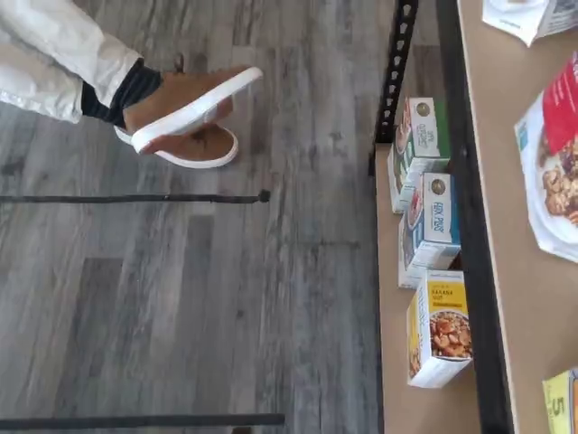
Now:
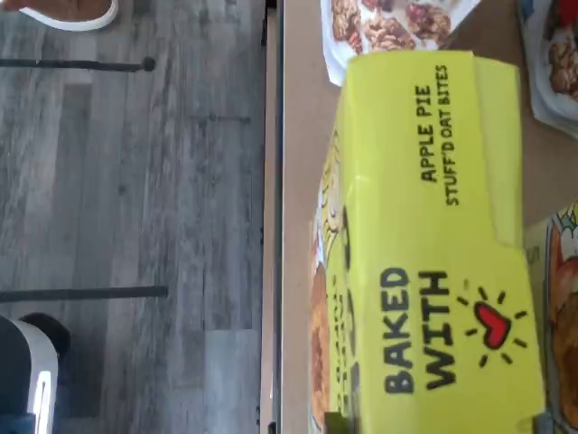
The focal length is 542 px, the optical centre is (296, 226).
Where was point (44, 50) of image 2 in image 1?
[172, 185]
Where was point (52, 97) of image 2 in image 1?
[179, 228]
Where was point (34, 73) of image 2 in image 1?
[163, 207]
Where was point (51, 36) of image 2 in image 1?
[179, 173]
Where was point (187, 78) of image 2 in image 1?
[299, 207]
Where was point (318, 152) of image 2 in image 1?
[538, 318]
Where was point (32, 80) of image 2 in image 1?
[161, 213]
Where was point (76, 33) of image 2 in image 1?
[200, 170]
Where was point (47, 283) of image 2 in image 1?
[169, 408]
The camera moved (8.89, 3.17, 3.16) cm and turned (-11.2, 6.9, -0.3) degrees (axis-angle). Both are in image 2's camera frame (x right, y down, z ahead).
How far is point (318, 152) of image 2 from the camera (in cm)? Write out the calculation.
Match in image 1: (538, 318)
Lens distortion: small
With the camera's turn undone = (538, 318) rotated by (11.2, -6.9, 0.3) degrees = (460, 210)
Parallax in x = 460 - 318 = 142 px
Pixels from centre = 460 - 296 = 164 px
Depth = (focal length · move right - pixels from centre · move ahead) / parallax = (542 · 8.89 - 164 · 3.16) / 142 = (4818.38 - 518.24) / 142 = 4300.14 / 142 = 30.3 cm
